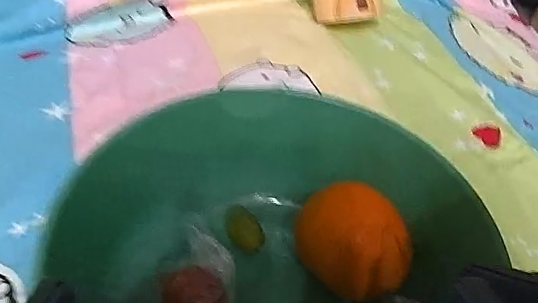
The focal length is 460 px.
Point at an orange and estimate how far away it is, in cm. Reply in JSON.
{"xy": [353, 240], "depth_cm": 21.8}
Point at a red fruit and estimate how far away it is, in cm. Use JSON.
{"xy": [193, 295], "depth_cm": 21.6}
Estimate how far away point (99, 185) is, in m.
0.204
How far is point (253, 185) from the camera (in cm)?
26.8
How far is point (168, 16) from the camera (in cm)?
44.4
